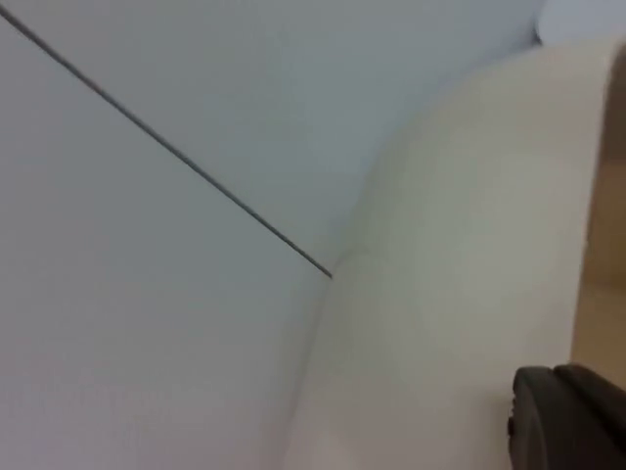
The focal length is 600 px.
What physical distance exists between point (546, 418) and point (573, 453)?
1.1cm

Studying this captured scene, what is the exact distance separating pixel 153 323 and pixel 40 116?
11.9 cm

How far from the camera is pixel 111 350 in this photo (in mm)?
292

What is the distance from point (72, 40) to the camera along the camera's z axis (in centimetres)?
23.4

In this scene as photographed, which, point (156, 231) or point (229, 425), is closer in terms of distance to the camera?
point (156, 231)

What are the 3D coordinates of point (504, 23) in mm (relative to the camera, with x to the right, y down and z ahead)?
(158, -187, 511)

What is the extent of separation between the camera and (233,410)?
37.7cm

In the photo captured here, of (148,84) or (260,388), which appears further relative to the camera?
(260,388)

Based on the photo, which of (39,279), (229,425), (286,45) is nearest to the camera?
(39,279)

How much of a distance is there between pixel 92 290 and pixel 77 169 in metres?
0.056

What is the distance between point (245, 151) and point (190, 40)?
0.064 metres

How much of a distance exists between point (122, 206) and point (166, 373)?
101 mm

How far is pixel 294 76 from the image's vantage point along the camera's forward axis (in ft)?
1.063

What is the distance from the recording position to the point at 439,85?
453mm

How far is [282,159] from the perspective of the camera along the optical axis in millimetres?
337

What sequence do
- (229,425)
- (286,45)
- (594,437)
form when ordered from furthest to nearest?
1. (229,425)
2. (286,45)
3. (594,437)

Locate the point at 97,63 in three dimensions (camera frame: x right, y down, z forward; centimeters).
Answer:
(-8.8, -7.3, 24.3)

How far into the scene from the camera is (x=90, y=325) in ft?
0.914

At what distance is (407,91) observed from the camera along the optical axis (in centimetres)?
41.8

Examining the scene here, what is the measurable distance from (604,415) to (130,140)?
224 millimetres

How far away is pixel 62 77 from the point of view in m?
0.235

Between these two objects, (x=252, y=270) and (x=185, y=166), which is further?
(x=252, y=270)

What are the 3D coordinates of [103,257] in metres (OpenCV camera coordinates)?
(-0.097, 0.005, 0.273)
